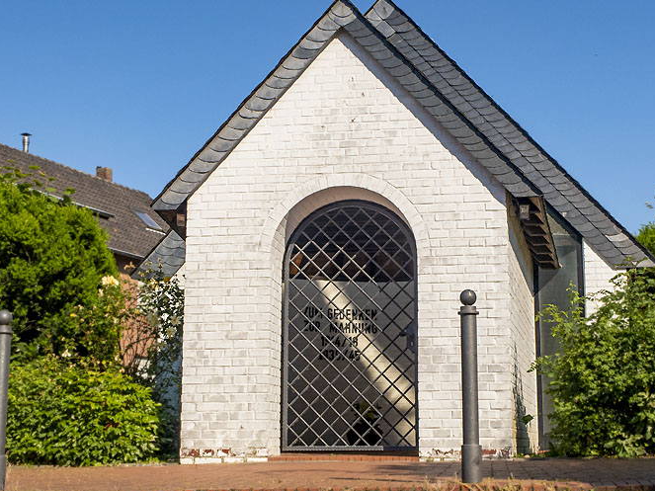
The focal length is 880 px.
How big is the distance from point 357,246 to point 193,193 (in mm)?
2573

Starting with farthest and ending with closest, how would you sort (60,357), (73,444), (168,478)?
(60,357) > (73,444) > (168,478)

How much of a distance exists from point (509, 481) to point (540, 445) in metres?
9.25

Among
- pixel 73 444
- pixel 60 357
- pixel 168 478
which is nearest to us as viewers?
pixel 168 478

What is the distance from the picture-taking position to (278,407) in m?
12.2

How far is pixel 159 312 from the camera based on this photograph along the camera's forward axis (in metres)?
14.1

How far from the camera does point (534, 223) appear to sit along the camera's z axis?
13.5 m

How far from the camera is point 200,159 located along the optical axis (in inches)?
493

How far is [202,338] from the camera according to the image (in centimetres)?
1202

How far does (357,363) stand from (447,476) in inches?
245

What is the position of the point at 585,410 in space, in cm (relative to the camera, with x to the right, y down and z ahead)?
(307, 196, 1041)

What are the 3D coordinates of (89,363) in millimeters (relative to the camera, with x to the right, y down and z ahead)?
(-3521, 1740, 13127)

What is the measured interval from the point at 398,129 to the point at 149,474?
18.5 feet

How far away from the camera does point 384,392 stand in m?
13.3

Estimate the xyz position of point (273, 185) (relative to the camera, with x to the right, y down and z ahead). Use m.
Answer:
(-0.76, -0.84, 12.42)

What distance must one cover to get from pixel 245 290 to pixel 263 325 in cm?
54

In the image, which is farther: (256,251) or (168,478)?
(256,251)

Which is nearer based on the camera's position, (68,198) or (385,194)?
(385,194)

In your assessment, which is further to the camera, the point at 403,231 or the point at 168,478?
the point at 403,231

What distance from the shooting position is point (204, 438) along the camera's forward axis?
464 inches

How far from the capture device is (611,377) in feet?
33.4

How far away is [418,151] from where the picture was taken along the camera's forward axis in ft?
39.7

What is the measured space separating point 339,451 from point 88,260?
496 cm
